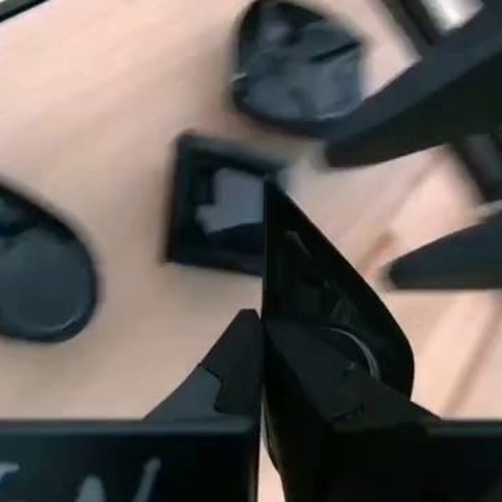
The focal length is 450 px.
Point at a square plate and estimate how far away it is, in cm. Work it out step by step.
Pixel: (218, 221)
Opposite edges: (210, 267), (231, 143)
Span in pixels = sqrt((231 - 210)^2 + (267 - 143)^2) = 126 px
True span: about 6.4 cm
Distance = focal length * true span / span in pixels = 450 * 6.4 / 126 = 22.9 cm
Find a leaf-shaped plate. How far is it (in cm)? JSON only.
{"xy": [296, 77], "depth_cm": 25.0}
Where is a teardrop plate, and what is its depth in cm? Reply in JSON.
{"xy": [2, 258], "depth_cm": 17.8}
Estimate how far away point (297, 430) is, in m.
0.074
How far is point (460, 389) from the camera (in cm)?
36.9
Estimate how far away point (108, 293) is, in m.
0.212
